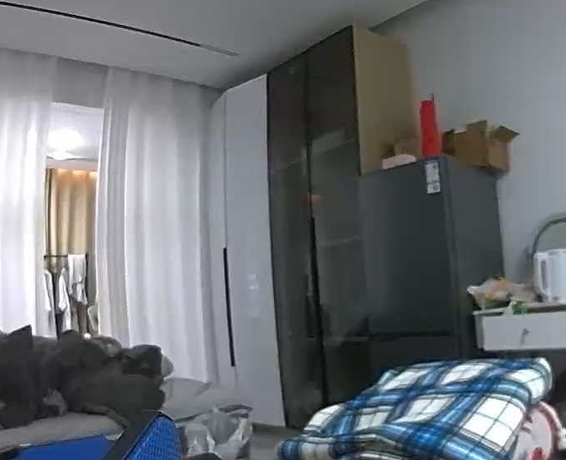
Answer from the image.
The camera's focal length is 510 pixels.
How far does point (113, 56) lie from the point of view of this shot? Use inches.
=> about 124.2 inches
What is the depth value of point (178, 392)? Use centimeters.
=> about 188.0 centimeters
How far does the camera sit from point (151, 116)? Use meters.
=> about 3.417 meters
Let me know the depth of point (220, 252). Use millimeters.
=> about 3350 millimeters
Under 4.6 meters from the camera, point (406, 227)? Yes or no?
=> yes
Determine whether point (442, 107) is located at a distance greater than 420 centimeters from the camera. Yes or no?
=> no
